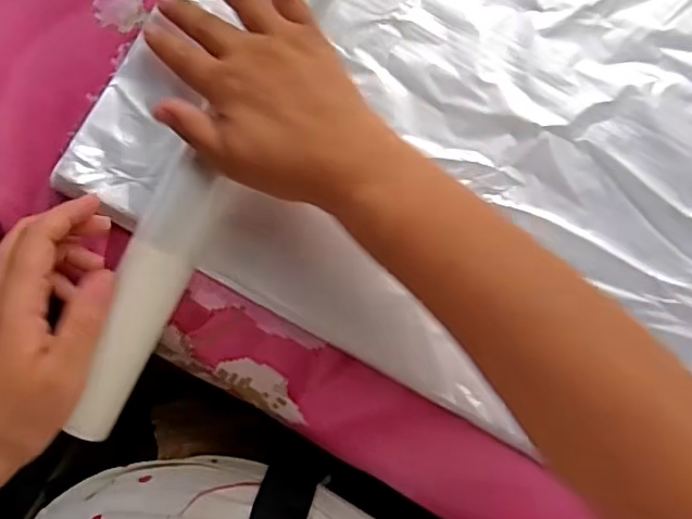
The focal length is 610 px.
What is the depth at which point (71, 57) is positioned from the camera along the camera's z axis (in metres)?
0.336

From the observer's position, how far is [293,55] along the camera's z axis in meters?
0.293

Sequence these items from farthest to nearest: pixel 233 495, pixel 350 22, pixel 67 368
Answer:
pixel 233 495
pixel 350 22
pixel 67 368

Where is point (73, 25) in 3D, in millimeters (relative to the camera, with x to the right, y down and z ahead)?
(-167, -143, 334)

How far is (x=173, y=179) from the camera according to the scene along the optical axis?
1.060 ft

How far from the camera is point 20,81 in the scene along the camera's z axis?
33.0 cm

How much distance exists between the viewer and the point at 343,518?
0.405 metres

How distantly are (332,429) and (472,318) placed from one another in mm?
143

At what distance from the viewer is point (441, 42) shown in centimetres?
36.3

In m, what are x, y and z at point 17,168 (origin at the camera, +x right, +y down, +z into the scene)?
(-0.199, -0.054, 0.335)

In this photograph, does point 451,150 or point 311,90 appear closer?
point 311,90

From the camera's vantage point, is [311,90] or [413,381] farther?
[413,381]

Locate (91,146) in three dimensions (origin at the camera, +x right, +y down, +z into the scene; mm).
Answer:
(-147, -65, 325)

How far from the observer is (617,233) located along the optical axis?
1.270 feet

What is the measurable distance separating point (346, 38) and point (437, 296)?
0.548 ft

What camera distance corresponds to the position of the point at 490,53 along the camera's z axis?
367mm

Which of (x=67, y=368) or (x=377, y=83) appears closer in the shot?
(x=67, y=368)

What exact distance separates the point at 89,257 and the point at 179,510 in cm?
16.5

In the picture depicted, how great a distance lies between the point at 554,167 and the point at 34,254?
0.950ft

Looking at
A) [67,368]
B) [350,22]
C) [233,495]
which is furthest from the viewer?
[233,495]

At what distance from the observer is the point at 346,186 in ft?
0.919

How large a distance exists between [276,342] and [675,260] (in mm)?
231

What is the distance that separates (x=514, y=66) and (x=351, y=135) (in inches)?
5.43
